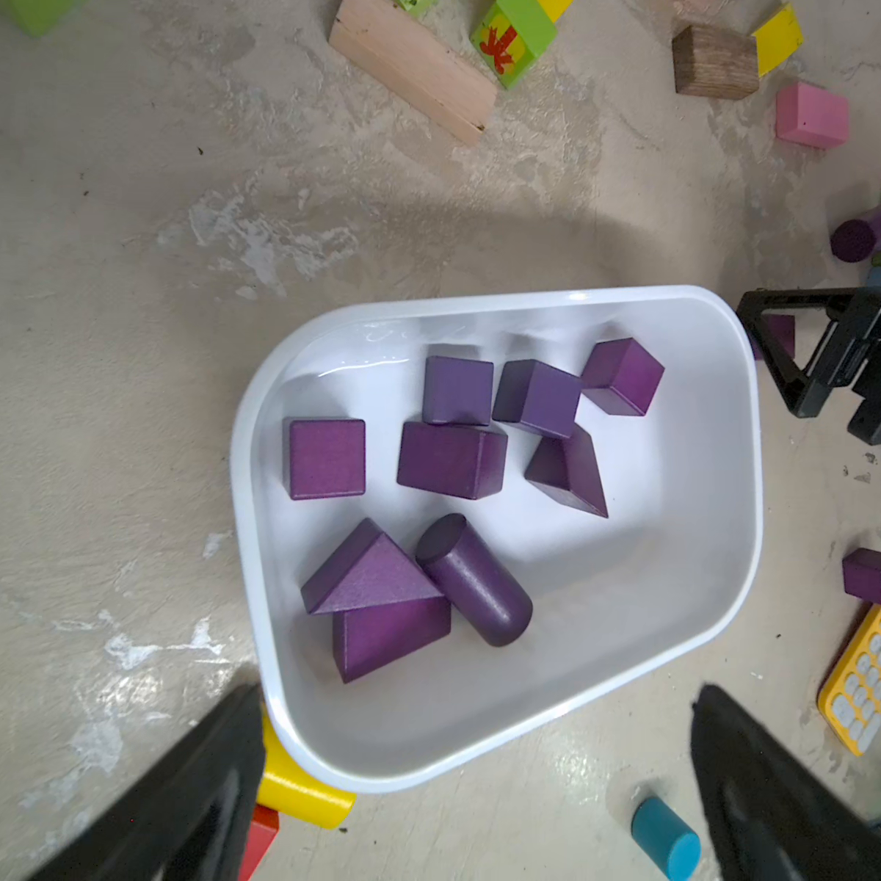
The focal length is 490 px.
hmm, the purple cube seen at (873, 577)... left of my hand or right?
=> Going by the photo, right.
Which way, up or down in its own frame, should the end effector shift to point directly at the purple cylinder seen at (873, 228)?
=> To aim directly at the purple cylinder seen at (873, 228), the end effector must shift, in its own frame, up.
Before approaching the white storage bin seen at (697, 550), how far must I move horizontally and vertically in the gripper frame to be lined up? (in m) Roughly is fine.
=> The alignment correction needed for the white storage bin seen at (697, 550) in gripper coordinates is 0.13 m right and 0.10 m down.
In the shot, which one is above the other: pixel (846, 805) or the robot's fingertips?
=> In the shot, the robot's fingertips are above pixel (846, 805).
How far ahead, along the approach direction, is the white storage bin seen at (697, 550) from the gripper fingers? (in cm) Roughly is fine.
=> About 16 cm along the axis.
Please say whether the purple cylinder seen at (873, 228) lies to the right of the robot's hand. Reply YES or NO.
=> YES
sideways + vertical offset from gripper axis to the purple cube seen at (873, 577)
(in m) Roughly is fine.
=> Aligning the claw with the purple cube seen at (873, 577) in the gripper's own frame takes 0.31 m right and 0.19 m down.
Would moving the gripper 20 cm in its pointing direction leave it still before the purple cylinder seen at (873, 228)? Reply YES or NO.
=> YES
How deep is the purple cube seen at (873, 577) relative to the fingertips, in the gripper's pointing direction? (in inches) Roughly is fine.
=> 9 in in the pointing direction.
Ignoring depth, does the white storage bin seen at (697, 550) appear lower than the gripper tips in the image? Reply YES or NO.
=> NO.
